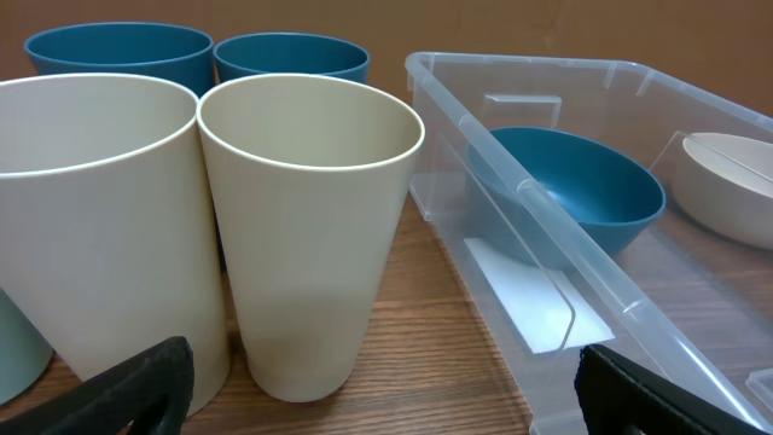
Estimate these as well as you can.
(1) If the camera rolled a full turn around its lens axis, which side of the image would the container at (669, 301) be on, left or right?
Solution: right
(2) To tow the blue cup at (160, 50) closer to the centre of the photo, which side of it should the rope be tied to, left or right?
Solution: right
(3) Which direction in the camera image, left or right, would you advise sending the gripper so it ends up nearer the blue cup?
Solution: left
